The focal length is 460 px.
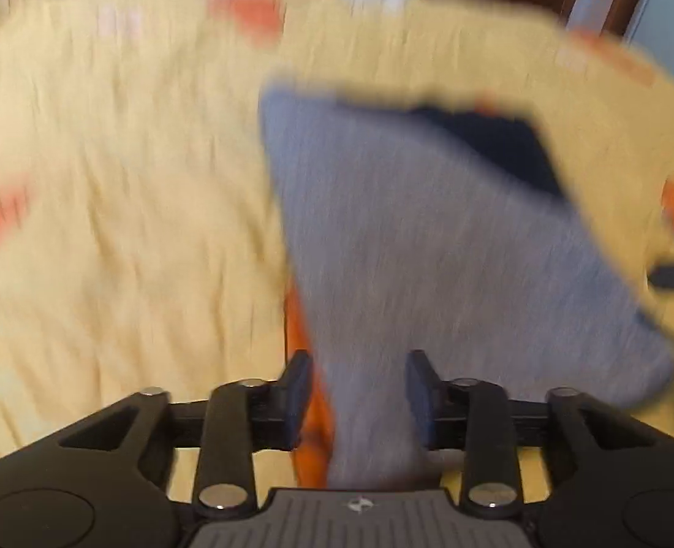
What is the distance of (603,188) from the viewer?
1.149 ft

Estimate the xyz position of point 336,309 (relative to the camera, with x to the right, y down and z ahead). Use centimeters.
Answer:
(0.0, 1.7, 22.3)

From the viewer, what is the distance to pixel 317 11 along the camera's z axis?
1.611ft

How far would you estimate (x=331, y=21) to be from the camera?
47.9 centimetres

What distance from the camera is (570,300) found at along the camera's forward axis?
234mm

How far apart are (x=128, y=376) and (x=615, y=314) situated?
10.36 inches

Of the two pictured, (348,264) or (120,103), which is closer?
(348,264)

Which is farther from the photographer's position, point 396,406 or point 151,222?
point 151,222

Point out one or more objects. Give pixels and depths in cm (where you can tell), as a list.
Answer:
- yellow sheet (90, 149): 29.2 cm
- grey garment (427, 235)

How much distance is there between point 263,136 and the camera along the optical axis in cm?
31.3

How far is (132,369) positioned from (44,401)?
4.9 centimetres

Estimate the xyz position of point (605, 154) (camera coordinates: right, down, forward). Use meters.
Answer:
(0.267, -0.116, 0.388)

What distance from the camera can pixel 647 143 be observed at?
1.397ft

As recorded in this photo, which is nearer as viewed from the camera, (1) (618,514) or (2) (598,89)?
(1) (618,514)

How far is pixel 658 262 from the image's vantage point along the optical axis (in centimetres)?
25.3

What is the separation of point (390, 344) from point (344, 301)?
0.03 m

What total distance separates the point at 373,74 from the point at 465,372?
1.061ft

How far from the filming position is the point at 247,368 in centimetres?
21.4
